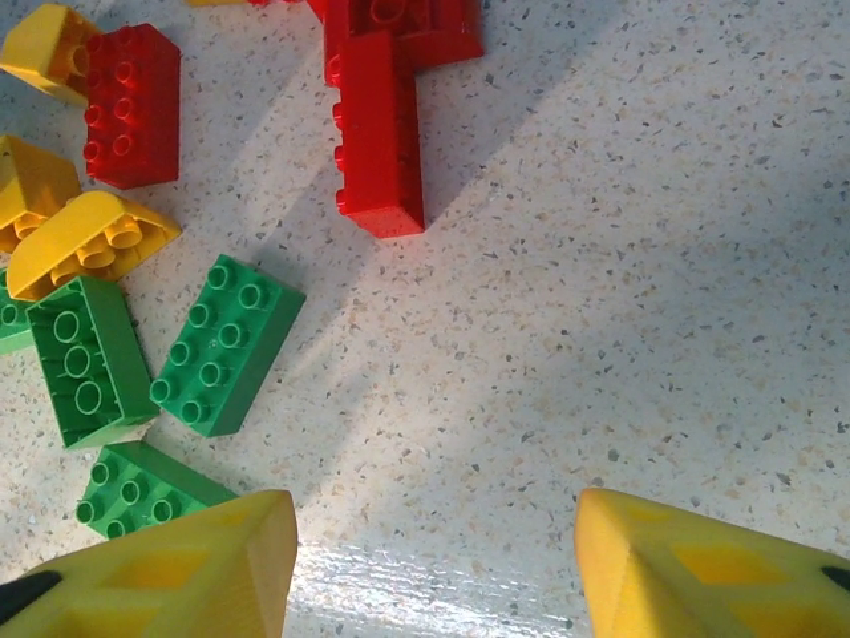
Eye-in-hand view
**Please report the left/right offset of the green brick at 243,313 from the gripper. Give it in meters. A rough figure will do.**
Left: 0.07 m.

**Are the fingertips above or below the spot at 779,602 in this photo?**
Above.

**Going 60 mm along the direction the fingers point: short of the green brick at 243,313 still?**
Yes.

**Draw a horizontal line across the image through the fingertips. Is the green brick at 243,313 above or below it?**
Above.

